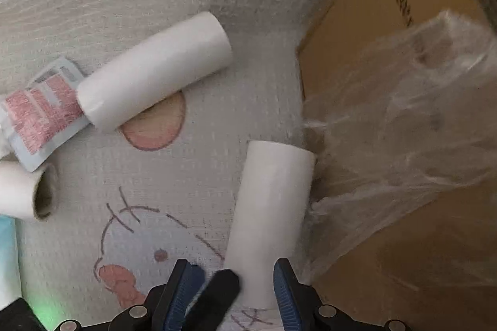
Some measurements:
Width-wise, the white roll seen at 272,197 comes in at 40 mm.
